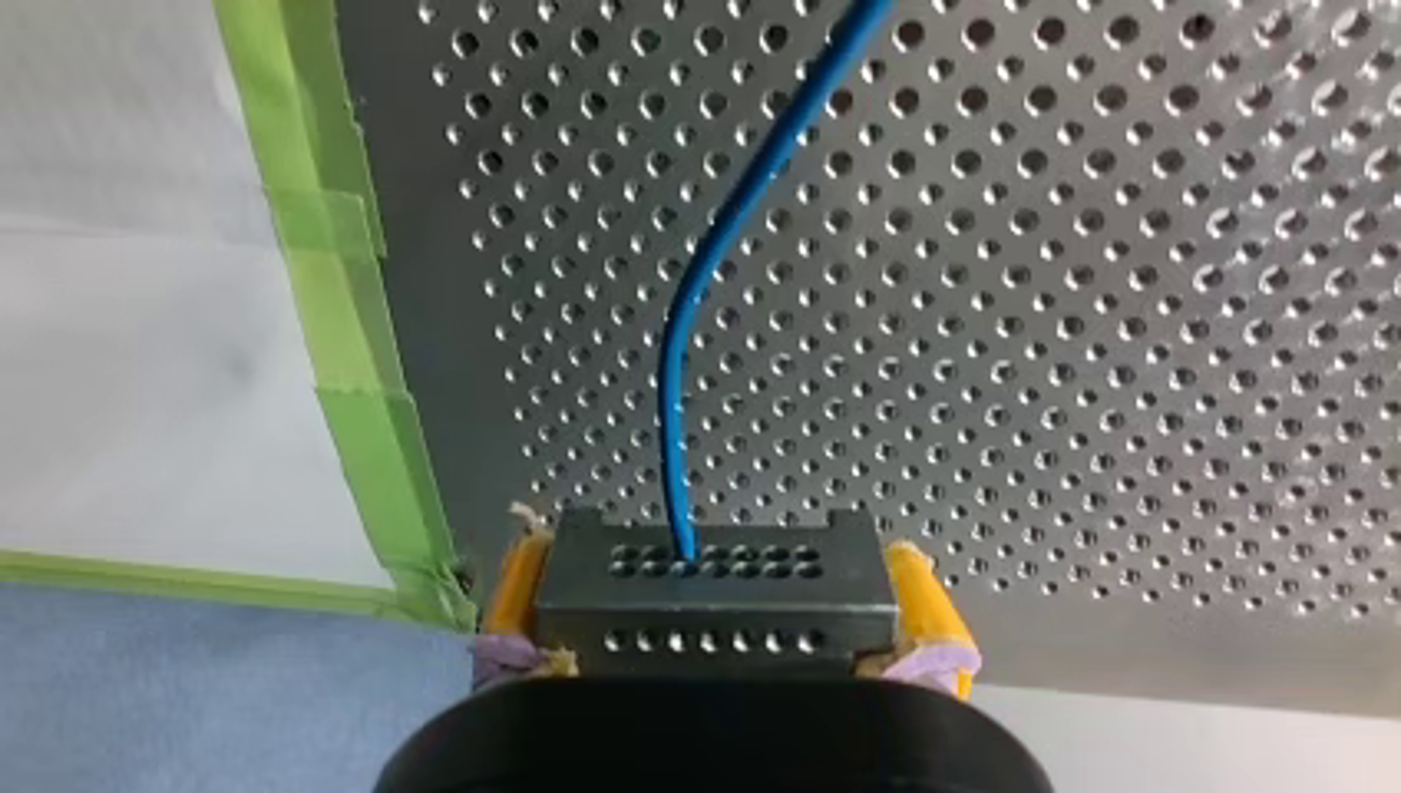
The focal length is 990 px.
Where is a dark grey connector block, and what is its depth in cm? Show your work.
Location: (712, 583)
Endpoints: (537, 590), (894, 595)
Size in the image = √((894 − 537)² + (595 − 590)²) = 357 px
Physical size ≈ 4.4 cm
Distance = focal length × physical size / size in the image = 990 × 4.4 / 357 = 12.2 cm
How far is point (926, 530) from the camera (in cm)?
41.5
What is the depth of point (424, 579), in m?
0.491
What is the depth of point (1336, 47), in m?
0.278
